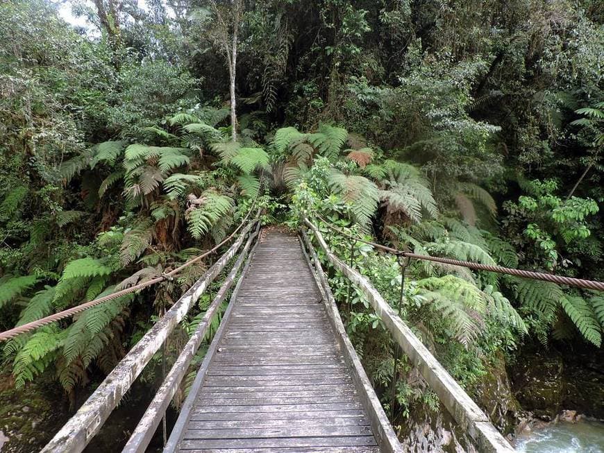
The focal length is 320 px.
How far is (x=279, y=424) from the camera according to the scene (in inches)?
78.6

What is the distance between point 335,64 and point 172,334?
7.86m

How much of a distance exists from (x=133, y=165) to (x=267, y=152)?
3972 mm

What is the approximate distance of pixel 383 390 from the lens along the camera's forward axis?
4.02 metres

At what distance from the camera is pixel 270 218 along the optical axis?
9102mm

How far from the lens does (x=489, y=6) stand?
7.61m

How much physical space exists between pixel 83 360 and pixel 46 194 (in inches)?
153

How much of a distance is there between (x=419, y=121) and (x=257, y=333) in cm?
599

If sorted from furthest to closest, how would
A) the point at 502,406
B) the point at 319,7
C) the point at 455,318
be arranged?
the point at 319,7, the point at 502,406, the point at 455,318

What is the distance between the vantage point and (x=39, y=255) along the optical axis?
21.3ft

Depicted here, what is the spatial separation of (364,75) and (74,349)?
872 cm

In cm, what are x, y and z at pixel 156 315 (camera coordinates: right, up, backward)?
(-233, -142, -507)

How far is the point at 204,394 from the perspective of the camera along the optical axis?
229cm

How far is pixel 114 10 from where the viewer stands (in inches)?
440

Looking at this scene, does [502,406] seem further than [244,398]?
Yes

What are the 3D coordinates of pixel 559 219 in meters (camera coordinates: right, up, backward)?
(5.37, 0.15, -6.61)

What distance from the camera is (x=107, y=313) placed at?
15.0 feet

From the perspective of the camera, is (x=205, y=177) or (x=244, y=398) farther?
(x=205, y=177)

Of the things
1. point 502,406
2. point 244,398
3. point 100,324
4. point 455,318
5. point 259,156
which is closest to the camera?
point 244,398

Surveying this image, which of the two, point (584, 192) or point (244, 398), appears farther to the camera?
point (584, 192)

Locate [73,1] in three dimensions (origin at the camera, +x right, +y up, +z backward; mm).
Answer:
(-6988, 6914, -9688)

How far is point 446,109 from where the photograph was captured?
6383 mm

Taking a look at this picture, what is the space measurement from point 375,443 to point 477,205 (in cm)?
723
